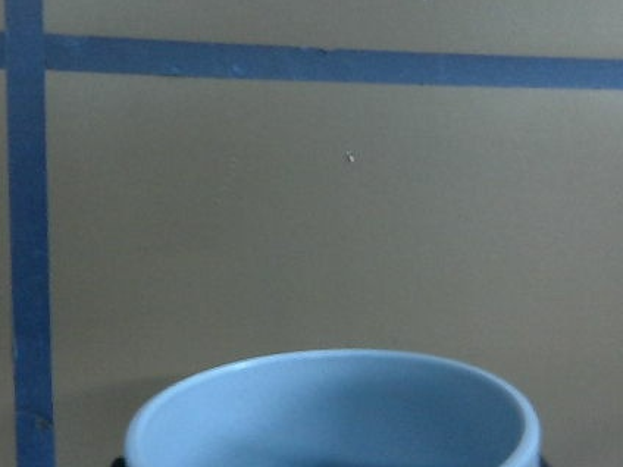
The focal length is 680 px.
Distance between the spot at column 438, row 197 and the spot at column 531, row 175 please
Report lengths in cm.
About 3.1 cm.
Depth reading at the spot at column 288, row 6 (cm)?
The spot at column 288, row 6 sits about 19.4 cm away.
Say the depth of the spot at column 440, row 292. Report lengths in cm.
It's 21.0 cm away.
